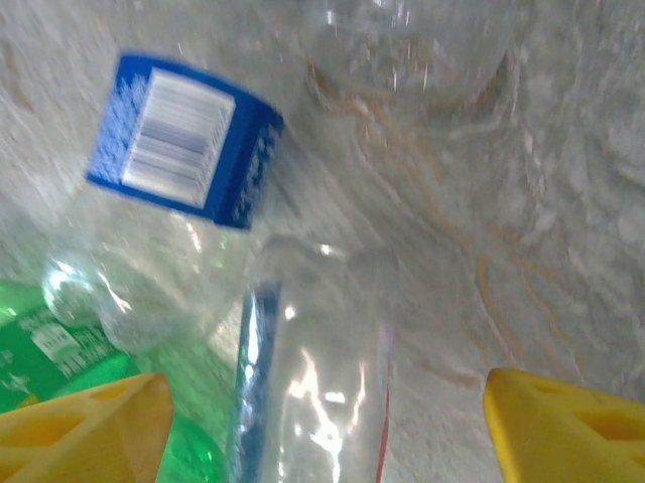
How far forward, along the gripper's axis, is the bottle at (309, 418) from the tips of the jaws? Answer in inches. Round it. Return JSON.
=> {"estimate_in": 2}
How far forward, along the gripper's axis, is the blue label at (186, 141) from the tips of the jaws? Answer in inches. Round it. Return JSON.
=> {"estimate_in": 2}
